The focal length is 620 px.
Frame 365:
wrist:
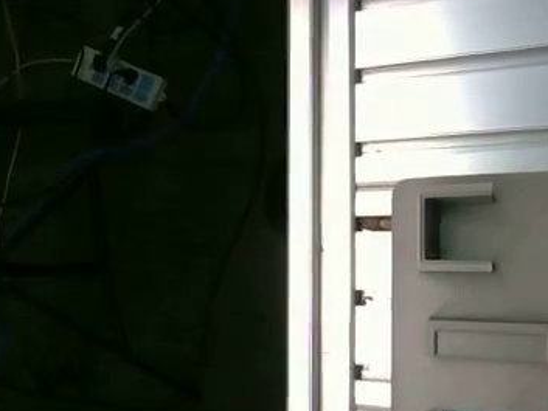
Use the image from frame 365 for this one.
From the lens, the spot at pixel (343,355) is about 30.8 cm away.
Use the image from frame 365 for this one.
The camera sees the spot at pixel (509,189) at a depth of 29.6 cm.
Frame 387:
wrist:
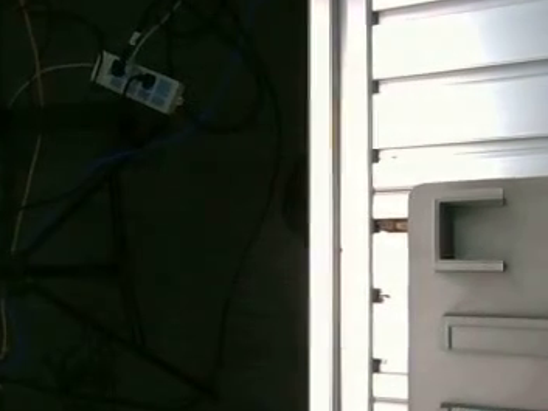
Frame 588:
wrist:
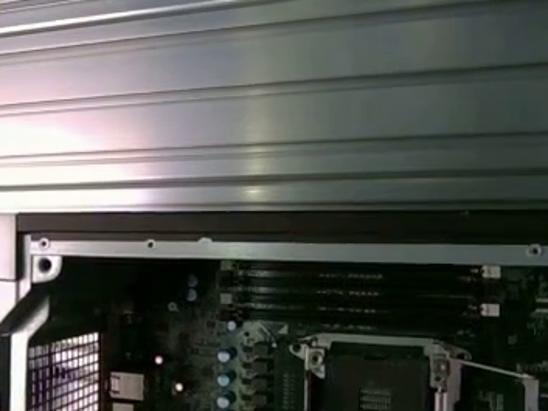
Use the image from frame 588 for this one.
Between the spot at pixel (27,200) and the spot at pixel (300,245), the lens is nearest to the spot at pixel (300,245).
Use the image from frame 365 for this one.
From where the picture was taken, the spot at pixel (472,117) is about 30.9 cm away.
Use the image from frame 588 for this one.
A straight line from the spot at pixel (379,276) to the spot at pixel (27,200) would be 23.6 cm long.
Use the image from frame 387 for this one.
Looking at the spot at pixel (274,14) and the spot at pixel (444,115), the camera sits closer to the spot at pixel (444,115).
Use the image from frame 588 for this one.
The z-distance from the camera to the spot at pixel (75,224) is 24.2 cm.
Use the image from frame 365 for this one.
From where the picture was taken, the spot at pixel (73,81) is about 134.3 cm away.
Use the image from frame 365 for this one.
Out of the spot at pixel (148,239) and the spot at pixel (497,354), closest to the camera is the spot at pixel (497,354).
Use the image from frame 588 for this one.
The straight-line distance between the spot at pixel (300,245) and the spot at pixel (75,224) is 9.4 cm.
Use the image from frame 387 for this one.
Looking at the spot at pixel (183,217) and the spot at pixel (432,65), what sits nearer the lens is the spot at pixel (432,65).
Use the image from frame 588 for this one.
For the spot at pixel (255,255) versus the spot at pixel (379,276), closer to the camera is the spot at pixel (255,255).
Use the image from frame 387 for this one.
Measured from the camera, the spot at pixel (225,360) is 118.8 cm away.
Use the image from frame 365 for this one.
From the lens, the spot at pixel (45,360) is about 130.2 cm away.
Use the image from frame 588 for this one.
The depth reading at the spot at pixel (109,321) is 34.2 cm.
